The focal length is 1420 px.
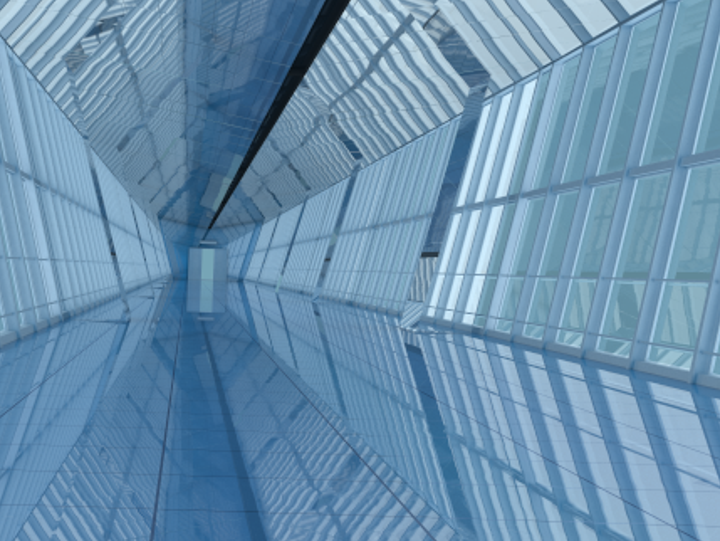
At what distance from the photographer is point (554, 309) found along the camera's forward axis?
2086 cm

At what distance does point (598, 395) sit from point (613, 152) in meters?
23.4

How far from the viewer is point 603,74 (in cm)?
3808

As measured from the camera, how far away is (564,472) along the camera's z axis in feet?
25.4

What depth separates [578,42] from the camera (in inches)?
886

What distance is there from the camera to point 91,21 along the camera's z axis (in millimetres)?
19492

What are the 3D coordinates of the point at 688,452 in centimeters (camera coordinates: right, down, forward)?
(183, 94, 889)

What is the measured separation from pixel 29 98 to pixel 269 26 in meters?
8.89

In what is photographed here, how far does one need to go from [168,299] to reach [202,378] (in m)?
29.0

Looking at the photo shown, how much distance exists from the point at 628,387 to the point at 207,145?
22674mm

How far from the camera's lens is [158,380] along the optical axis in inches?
492

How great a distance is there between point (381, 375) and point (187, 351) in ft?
10.8

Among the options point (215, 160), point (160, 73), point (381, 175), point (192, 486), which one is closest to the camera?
point (192, 486)

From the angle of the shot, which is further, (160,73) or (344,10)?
(160,73)

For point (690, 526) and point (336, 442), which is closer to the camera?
point (690, 526)

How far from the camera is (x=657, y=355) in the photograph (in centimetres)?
3192

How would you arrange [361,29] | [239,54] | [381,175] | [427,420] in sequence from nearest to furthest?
1. [427,420]
2. [361,29]
3. [239,54]
4. [381,175]

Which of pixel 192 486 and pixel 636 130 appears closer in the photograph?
pixel 192 486

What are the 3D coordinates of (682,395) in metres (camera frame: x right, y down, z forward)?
(2.71, 0.95, 13.25)

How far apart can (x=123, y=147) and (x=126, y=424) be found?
113ft

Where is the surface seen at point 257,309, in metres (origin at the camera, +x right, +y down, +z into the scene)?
(-2.38, 0.84, 34.75)

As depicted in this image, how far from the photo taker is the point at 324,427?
9.38m

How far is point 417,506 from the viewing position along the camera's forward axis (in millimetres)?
6445
